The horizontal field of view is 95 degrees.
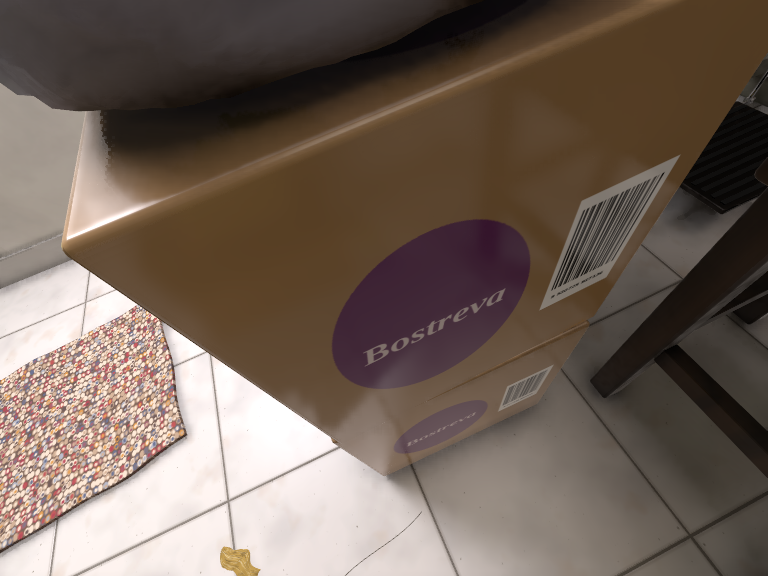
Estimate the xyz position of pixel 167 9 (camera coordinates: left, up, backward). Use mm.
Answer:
(48, 62, -79)

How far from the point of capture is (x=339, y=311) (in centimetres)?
16.8

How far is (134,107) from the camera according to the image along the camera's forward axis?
107 mm

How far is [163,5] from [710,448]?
0.740 meters

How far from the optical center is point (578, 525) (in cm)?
48.9

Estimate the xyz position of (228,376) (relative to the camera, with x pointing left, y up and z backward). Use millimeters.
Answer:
(313, -178, -710)

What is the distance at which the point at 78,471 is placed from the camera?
2.125 ft

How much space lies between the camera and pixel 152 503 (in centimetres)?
60.0

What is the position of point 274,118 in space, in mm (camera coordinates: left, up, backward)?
(35, 54, -113)

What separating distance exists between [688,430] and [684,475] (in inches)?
2.63

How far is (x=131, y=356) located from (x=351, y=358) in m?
0.784

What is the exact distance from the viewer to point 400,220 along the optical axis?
0.455 ft

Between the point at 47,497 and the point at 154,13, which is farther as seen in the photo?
the point at 47,497

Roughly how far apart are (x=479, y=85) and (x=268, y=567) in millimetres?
662

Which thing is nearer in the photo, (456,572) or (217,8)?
(217,8)

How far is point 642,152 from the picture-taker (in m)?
0.172

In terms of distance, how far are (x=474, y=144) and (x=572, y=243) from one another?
0.404ft

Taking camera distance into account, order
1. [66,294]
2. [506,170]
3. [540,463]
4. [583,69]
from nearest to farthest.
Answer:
[583,69]
[506,170]
[540,463]
[66,294]

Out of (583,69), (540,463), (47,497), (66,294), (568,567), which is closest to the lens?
(583,69)

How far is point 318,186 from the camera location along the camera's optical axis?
11.2 cm

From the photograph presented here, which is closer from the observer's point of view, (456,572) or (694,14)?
(694,14)

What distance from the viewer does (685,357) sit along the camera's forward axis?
407 mm

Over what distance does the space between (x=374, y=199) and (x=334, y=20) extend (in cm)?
5.2
